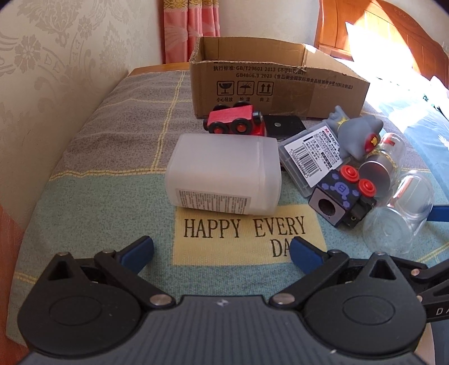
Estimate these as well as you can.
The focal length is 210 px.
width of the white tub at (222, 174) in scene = 82 mm
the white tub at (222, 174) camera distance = 144 mm
